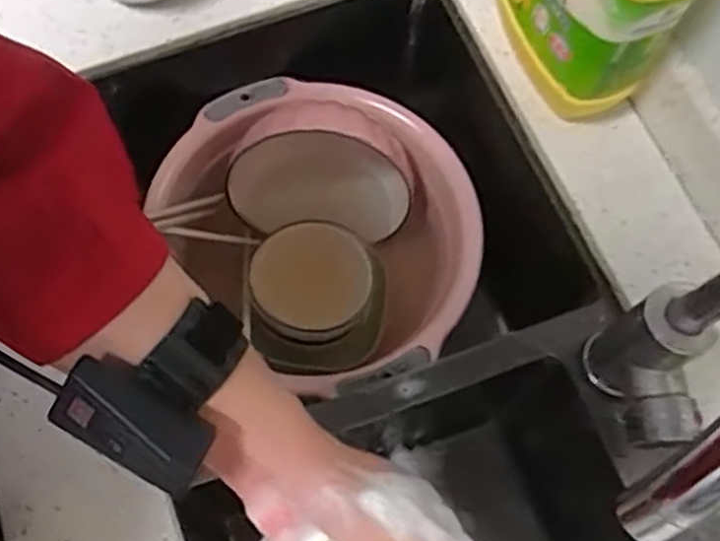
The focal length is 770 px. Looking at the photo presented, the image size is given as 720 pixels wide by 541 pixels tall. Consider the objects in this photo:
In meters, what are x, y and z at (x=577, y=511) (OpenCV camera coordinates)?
(0.180, 0.202, 0.660)

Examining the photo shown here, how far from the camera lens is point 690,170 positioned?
2.070 feet

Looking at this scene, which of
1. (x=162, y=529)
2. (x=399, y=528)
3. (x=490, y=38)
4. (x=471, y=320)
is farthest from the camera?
(x=471, y=320)

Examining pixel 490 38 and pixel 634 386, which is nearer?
pixel 634 386

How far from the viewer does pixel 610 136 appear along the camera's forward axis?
66.1cm

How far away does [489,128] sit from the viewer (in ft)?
2.587

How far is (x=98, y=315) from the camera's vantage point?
0.328 m

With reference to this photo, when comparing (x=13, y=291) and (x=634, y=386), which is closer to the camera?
(x=13, y=291)

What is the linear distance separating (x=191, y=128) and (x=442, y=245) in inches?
10.75

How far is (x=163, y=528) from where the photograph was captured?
20.26 inches

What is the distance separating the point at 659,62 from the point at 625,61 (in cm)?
6.7

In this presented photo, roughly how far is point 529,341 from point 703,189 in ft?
0.595

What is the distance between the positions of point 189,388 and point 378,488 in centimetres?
10.0

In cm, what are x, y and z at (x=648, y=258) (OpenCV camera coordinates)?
(21.7, -0.8, 61.2)

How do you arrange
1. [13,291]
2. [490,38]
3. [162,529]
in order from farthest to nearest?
1. [490,38]
2. [162,529]
3. [13,291]

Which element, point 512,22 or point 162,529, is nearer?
point 162,529

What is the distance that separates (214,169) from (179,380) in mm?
433

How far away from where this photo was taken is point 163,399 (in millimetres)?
336

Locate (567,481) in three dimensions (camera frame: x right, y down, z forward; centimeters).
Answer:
(17.5, 18.0, 67.4)

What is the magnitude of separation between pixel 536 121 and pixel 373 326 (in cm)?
25.7

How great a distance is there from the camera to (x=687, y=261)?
0.611 meters

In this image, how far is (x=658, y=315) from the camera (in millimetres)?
505

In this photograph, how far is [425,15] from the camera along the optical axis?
0.771 metres
